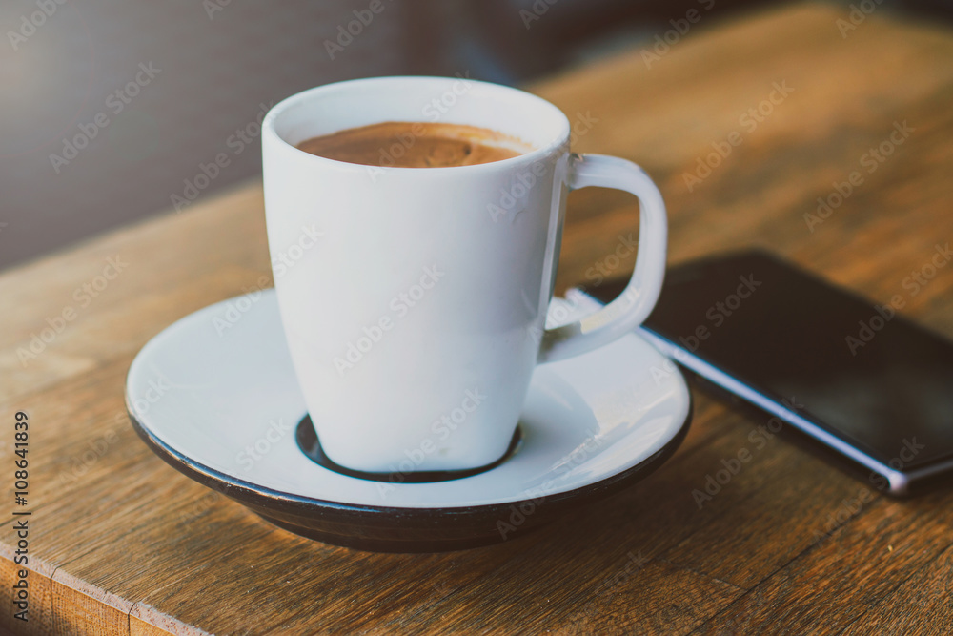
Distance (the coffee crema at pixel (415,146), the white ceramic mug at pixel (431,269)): 5.3cm.
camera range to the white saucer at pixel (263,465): 35.0cm.
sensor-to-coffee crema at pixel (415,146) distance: 37.1cm.
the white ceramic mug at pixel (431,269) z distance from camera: 33.0cm.
